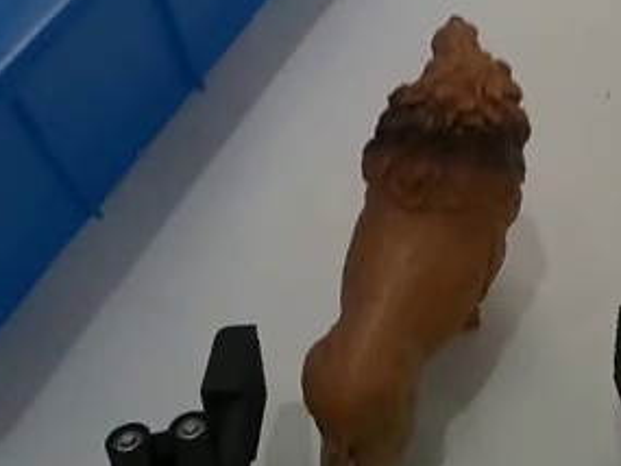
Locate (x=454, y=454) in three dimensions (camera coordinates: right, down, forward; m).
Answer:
(0.032, 0.049, 0.194)

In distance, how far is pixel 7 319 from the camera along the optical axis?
8.78 inches

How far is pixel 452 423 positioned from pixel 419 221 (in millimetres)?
57

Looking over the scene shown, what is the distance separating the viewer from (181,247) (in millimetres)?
227

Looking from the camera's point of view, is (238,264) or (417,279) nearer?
(417,279)

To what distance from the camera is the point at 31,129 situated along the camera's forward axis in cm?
19.2

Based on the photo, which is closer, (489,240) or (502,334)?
(489,240)

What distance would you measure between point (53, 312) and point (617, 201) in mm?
145

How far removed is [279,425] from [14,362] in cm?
6.6

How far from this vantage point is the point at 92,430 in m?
0.208

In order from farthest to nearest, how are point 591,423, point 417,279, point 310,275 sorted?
point 310,275 > point 591,423 > point 417,279

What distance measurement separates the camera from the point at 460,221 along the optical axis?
0.535ft

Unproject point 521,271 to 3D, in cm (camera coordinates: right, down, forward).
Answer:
(5.3, 1.0, 21.2)

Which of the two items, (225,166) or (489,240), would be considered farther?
(225,166)

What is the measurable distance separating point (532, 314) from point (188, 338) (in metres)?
0.083

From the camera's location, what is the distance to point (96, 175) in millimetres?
226

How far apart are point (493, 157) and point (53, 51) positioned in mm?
92

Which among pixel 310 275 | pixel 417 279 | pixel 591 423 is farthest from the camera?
pixel 310 275

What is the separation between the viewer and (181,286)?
222 millimetres

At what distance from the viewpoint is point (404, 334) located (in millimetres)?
158

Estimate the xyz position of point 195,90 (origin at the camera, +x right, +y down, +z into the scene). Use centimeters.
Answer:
(-3.3, -4.1, 25.0)

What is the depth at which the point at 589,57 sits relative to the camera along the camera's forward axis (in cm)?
24.1

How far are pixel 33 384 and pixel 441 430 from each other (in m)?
0.096
